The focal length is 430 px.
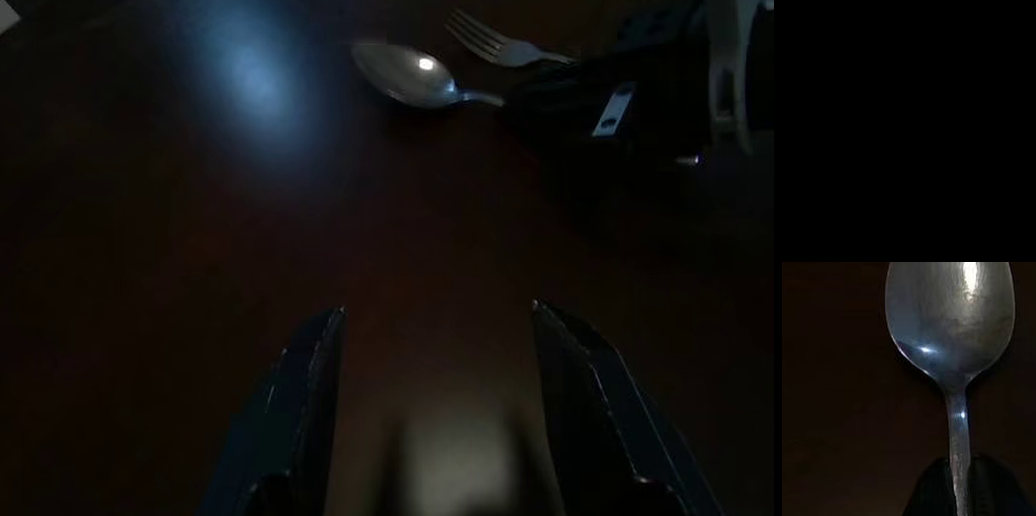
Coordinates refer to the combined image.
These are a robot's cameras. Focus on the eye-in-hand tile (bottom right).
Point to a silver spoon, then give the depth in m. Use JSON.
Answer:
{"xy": [952, 278], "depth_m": 0.113}

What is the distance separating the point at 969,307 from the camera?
4.40 inches

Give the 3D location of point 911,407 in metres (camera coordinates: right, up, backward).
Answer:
(0.001, -0.005, -0.118)

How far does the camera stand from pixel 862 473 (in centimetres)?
10.2

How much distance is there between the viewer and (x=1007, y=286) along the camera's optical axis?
118mm

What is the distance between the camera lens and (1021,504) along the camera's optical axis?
8.4 centimetres

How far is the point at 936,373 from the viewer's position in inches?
4.43

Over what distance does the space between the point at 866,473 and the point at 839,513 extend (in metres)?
0.012

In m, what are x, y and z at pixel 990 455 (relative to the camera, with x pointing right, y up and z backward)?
(0.020, -0.017, -0.106)

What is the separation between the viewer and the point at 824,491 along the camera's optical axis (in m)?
0.099

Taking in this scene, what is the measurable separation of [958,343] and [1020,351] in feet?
0.053

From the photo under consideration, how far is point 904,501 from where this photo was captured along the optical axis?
0.112 m

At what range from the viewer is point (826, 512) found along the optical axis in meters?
0.096

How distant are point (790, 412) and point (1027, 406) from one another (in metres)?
0.060

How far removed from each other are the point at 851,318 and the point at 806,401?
0.109ft
